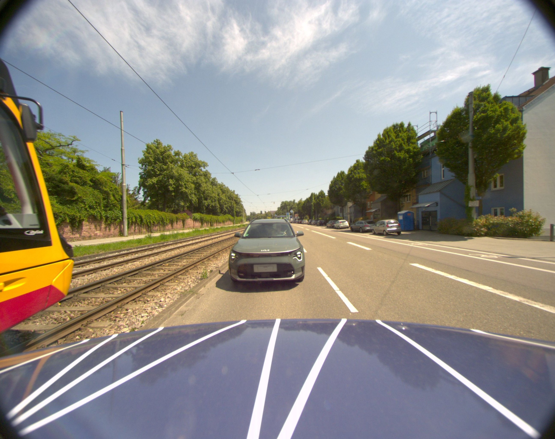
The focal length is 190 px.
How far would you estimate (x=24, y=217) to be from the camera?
2.26 meters

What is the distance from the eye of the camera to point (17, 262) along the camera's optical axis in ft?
7.02

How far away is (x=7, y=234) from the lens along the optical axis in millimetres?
2121

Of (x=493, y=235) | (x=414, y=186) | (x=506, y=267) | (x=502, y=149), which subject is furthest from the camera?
(x=414, y=186)

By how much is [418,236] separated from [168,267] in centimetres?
1867

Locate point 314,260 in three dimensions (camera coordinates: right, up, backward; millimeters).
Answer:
(1398, -1541, -7707)

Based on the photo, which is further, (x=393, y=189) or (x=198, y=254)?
(x=393, y=189)

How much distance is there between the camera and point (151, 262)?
8.55 m

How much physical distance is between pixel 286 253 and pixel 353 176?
34812 millimetres

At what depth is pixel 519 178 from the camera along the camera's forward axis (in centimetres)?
1449

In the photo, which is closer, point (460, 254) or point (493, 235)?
point (460, 254)

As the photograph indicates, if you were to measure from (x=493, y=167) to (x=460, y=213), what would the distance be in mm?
6136

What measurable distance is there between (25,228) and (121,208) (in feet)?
67.4

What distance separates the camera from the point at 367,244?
39.1ft

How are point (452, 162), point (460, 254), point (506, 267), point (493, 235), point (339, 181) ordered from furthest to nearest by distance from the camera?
point (339, 181) > point (452, 162) > point (493, 235) > point (460, 254) > point (506, 267)

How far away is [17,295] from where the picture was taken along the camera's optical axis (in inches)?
85.0

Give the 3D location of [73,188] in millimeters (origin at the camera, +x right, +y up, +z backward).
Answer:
(-14422, 2302, -13674)

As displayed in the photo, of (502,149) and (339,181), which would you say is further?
(339,181)

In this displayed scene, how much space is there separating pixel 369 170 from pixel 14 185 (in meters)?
28.3

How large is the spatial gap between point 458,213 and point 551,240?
18.5 feet

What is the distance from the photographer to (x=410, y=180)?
2316cm

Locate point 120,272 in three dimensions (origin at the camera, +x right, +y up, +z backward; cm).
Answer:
(-564, -182, -697)

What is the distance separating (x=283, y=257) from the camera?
4.15m
